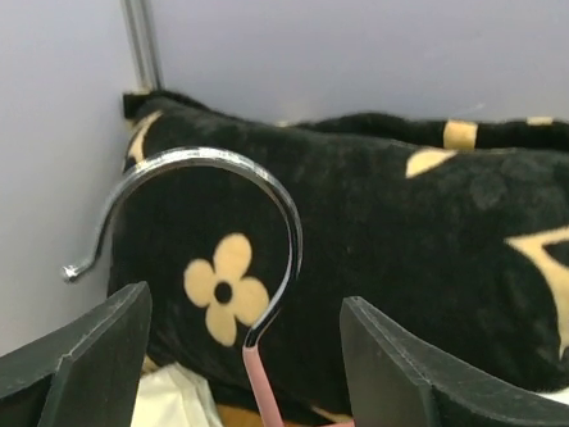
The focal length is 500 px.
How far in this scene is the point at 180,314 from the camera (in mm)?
558

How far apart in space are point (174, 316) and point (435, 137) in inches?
13.67

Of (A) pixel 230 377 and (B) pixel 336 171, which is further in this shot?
(A) pixel 230 377

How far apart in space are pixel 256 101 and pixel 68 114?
0.257 m

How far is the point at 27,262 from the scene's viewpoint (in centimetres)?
63.8

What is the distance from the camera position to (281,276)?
1.615ft

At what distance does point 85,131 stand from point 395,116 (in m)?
0.417

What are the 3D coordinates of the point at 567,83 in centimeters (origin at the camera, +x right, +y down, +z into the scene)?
(28.9, -13.2, 54.0)

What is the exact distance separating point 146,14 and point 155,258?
1.205 ft

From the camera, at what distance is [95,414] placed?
0.301 ft

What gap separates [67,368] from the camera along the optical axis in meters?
0.080

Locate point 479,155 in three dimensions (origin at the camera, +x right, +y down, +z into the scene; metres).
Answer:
(0.188, -0.055, 0.500)

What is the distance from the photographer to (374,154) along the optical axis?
521mm

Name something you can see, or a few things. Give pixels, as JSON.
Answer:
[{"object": "chrome hook", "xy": [253, 169]}]

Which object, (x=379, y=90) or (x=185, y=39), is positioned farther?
(x=185, y=39)

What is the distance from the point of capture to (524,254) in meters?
0.423

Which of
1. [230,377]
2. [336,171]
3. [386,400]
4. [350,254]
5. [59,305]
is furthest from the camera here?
[59,305]

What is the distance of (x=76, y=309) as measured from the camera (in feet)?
2.398
